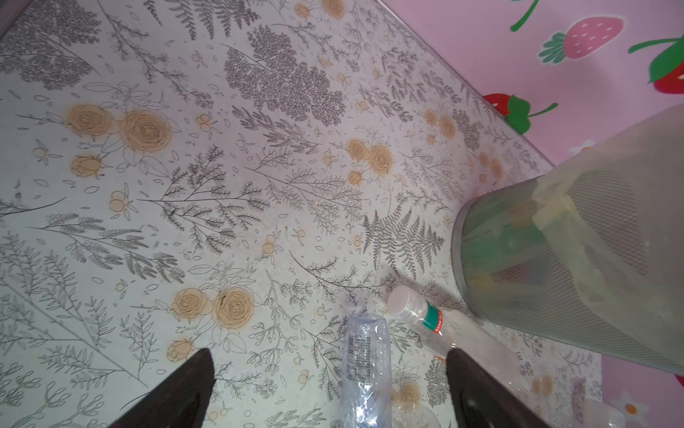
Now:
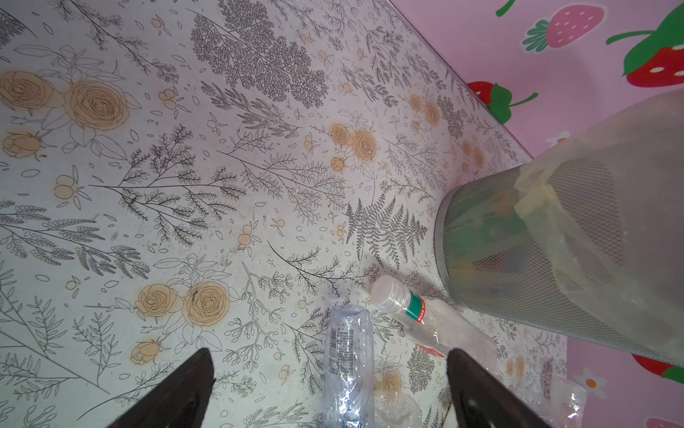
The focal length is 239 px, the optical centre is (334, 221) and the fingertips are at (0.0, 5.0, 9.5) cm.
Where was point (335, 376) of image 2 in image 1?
[353, 383]
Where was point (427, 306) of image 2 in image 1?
[444, 317]
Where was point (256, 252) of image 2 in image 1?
[278, 261]
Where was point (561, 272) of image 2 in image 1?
[583, 284]
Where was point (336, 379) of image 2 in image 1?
[354, 386]
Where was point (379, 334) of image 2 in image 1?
[396, 343]
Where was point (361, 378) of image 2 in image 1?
[378, 386]
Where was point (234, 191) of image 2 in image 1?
[259, 203]
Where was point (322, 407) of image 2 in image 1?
[340, 413]
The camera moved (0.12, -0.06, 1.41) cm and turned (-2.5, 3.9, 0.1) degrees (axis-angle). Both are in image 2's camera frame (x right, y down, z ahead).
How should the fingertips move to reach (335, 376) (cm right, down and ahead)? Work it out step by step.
In image 1: (353, 383)
Lens distortion: small
Without the rotation = (353, 383) rotated by (2.5, -3.9, -0.1) degrees = (337, 368)
Parallax in y = 368 - 376 = -8 px, too small to triangulate
Depth by eye ~ 24.2 cm
Right of the camera ~ 0.2 cm
Down from the camera ~ 14.6 cm
From the fingertips = (right, down, depth) - fingertips = (0.2, 14.6, 24.2) - (0.0, 5.0, 9.5) = (0.2, 9.6, 14.7) cm
Between the fingers? no
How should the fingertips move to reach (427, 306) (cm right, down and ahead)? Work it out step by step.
In image 1: (444, 317)
Lens distortion: small
Without the rotation = (444, 317) rotated by (2.5, -3.9, -0.1) degrees = (423, 302)
Parallax in x = 423 - 427 = -4 px, too small to triangulate
Depth by eye ~ 30.1 cm
Right of the camera ~ 11.7 cm
Down from the camera ~ 9.9 cm
From the fingertips = (right, down, depth) - fingertips = (11.7, 9.9, 30.1) - (0.0, 5.0, 9.5) = (11.7, 4.9, 20.6) cm
Between the fingers? no
